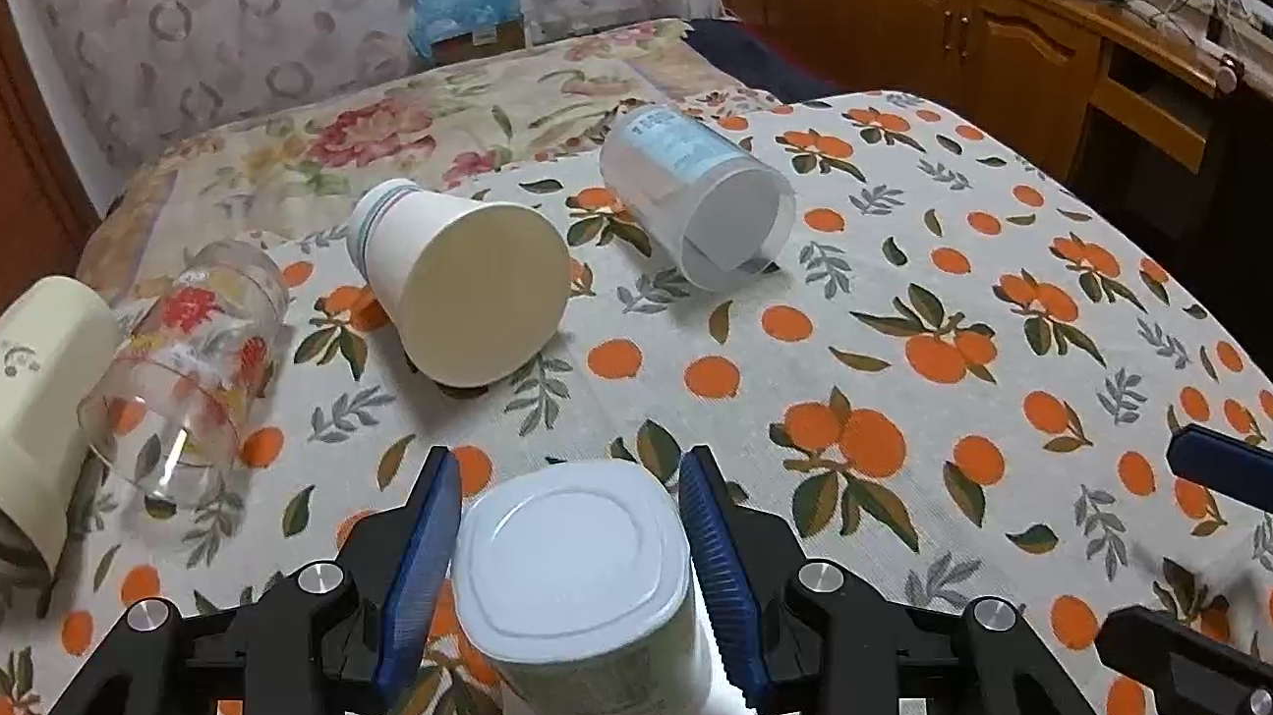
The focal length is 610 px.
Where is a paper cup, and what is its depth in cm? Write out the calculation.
Location: (466, 283)
Edges: (386, 313), (548, 220)
Apparent size = √((548 - 386)² + (313 - 220)²) = 187 px
Physical size ≈ 6.6 cm
Distance = focal length × physical size / apparent size = 610 × 6.6 / 187 = 21.5 cm
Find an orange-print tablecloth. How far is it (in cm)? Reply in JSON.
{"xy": [918, 312], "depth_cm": 23.0}
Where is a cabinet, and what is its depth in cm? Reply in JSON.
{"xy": [974, 40], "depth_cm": 108.1}
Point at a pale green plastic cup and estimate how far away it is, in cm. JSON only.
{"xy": [579, 612], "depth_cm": 10.0}
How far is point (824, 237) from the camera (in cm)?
27.4
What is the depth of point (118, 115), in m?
1.614
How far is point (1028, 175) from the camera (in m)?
0.296
